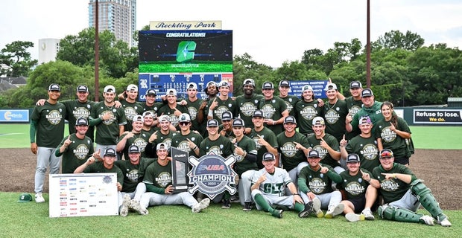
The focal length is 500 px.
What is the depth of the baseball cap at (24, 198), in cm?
875.8
